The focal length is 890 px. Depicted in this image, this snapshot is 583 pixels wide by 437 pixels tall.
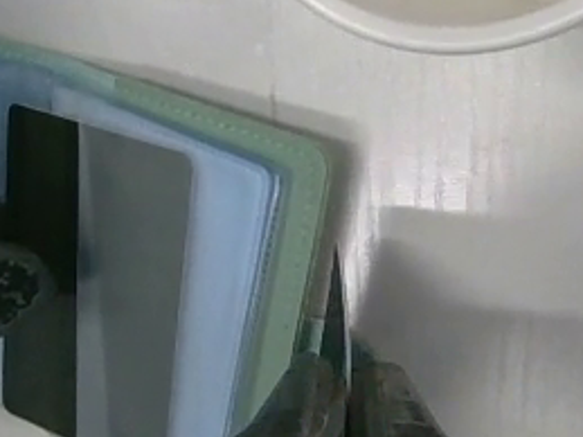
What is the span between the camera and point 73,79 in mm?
219

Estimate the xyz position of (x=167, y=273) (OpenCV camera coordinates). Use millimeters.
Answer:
(-29, 13, 213)

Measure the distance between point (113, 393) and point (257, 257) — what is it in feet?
0.19

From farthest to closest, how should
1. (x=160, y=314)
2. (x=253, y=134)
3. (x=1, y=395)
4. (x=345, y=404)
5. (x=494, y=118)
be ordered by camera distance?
(x=1, y=395), (x=160, y=314), (x=253, y=134), (x=494, y=118), (x=345, y=404)

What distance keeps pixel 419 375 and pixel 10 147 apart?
118mm

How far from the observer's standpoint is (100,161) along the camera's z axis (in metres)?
0.22

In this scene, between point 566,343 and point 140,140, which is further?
point 140,140

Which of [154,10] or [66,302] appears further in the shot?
[66,302]

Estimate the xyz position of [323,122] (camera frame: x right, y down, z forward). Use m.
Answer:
(0.007, -0.020, 0.192)

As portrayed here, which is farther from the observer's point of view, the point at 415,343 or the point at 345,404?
the point at 415,343

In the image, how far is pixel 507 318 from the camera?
182mm

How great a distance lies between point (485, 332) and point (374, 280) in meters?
0.03

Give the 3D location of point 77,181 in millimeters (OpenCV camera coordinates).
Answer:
(-52, -9, 221)

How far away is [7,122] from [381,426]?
15.7cm

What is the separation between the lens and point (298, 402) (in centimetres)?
11.5

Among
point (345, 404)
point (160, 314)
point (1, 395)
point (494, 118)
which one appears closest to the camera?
point (345, 404)

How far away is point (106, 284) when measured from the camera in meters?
0.22

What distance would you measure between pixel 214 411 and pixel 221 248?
42 millimetres

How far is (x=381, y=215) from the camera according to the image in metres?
0.19

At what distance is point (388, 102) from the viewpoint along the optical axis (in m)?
0.18

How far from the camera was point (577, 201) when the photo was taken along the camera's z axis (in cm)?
17.0

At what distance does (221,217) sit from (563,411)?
87 millimetres

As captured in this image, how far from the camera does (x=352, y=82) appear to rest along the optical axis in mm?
187
